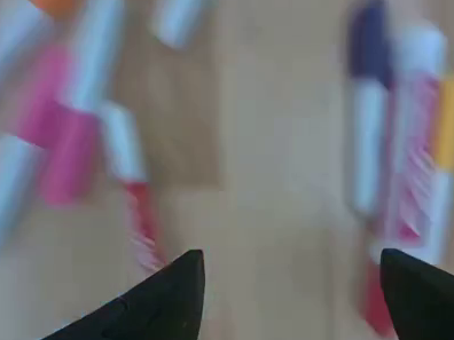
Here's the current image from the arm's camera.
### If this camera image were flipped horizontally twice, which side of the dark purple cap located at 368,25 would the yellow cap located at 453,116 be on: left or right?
Right

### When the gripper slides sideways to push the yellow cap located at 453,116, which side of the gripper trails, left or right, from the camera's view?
Left

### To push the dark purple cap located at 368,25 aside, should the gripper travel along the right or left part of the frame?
Right

